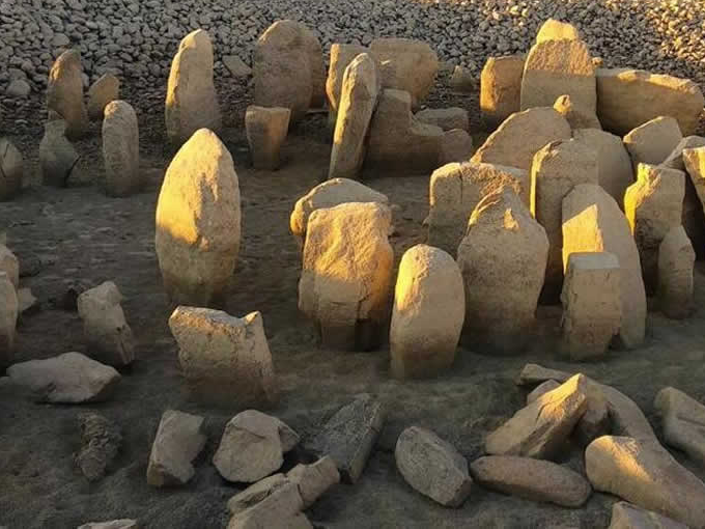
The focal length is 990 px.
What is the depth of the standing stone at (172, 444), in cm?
450.4
